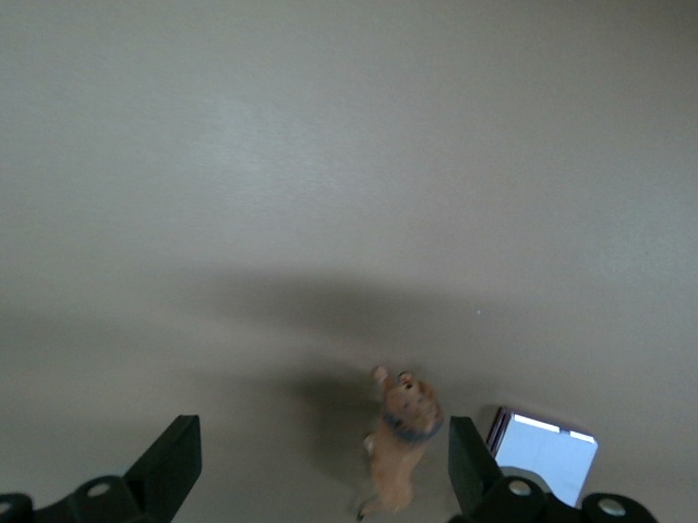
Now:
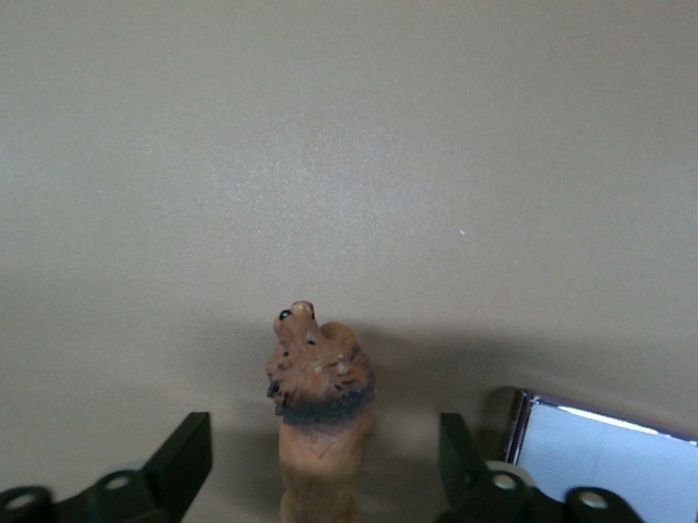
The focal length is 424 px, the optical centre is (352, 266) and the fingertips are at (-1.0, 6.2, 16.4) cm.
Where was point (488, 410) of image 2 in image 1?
[481, 418]
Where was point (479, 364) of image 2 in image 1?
[478, 390]
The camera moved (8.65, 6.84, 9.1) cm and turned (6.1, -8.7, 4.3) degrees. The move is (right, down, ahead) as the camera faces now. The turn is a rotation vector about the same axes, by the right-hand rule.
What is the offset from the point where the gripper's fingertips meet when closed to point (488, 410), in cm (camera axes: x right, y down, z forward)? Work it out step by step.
Match in image 1: (481, 418)
Lens distortion: small
Corrected for the turn = (481, 418) rotated by (-6.1, 8.7, -4.3) degrees = (578, 469)
Disparity in x = 578 - 488 = 90 px
Pixels from centre = 578 - 352 = 226 px
Depth = (focal length * move right - pixels from centre * move ahead) / disparity = (424 * 8.65 - 226 * 9.1) / 90 = (3667.6 - 2056.6) / 90 = 1611 / 90 = 17.9 cm
Right of the camera = (x - centre x) * depth / focal length = (488 - 352) * 17.9 / 424 = 5.7 cm
Down from the camera = (y - centre y) * depth / focal length = (410 - 266) * 17.9 / 424 = 6.1 cm
From the fingertips = (right, down, depth) - fingertips = (5.7, 6.1, 17.9) - (-1.0, 6.2, 16.4) = (6.7, -0.1, 1.5) cm
If I closed now, would that point be between the fingertips? no
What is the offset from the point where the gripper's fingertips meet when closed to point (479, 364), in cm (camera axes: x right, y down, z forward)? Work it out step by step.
Match in image 1: (478, 390)
Lens distortion: small
Corrected for the turn = (478, 390) rotated by (-6.1, 8.7, -4.3) degrees = (570, 437)
Disparity in x = 570 - 479 = 91 px
Pixels from centre = 570 - 352 = 218 px
Depth = (focal length * move right - pixels from centre * move ahead) / disparity = (424 * 8.65 - 218 * 9.1) / 91 = (3667.6 - 1983.8) / 91 = 1683.8 / 91 = 18.5 cm
Right of the camera = (x - centre x) * depth / focal length = (479 - 352) * 18.5 / 424 = 5.5 cm
Down from the camera = (y - centre y) * depth / focal length = (364 - 266) * 18.5 / 424 = 4.3 cm
From the fingertips = (right, down, depth) - fingertips = (5.5, 4.3, 18.5) - (-1.0, 6.2, 16.4) = (6.5, -1.9, 2.1) cm
If I closed now, would that point be between the fingertips? no
